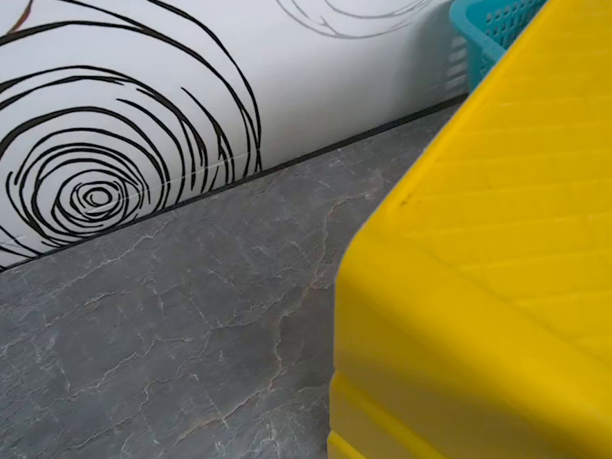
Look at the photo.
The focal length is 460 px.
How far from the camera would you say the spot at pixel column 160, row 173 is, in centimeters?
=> 41.0 centimeters.
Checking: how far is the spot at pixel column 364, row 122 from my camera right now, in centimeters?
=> 47.6 centimeters.
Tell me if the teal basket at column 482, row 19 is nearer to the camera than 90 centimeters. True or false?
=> True.
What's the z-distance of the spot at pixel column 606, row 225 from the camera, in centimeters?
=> 11.5 centimeters.
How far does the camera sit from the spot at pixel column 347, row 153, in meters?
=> 0.435 meters.
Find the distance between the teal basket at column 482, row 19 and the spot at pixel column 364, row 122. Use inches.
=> 5.5 inches.
